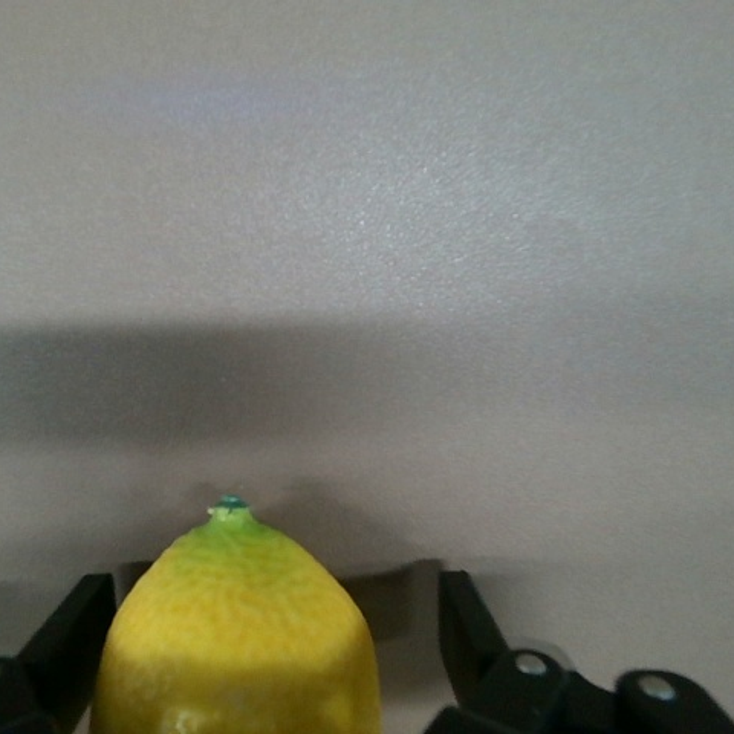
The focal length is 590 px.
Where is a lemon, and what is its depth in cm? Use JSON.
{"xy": [237, 638], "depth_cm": 10.4}
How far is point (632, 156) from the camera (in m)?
0.14
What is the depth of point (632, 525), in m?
0.15
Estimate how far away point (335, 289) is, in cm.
14.3
